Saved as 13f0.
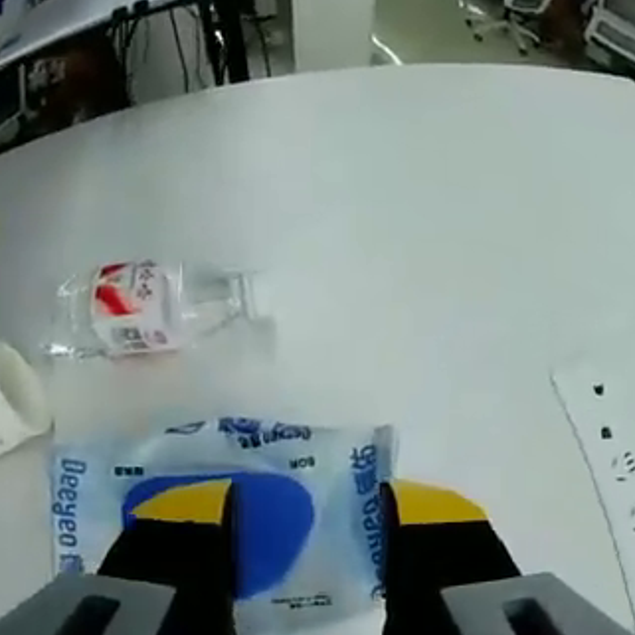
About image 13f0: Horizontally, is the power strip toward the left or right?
Right.
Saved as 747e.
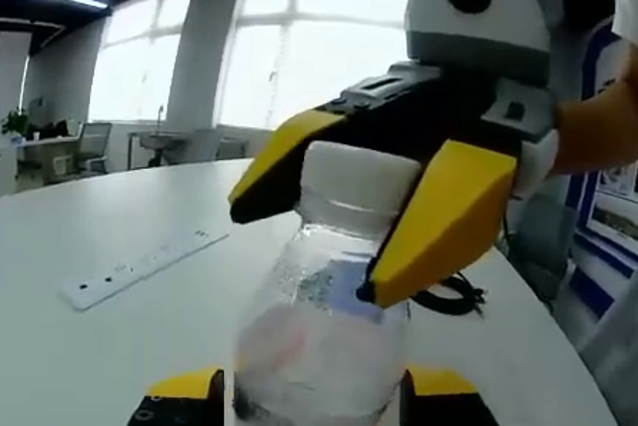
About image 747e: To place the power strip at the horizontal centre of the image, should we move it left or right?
Right.
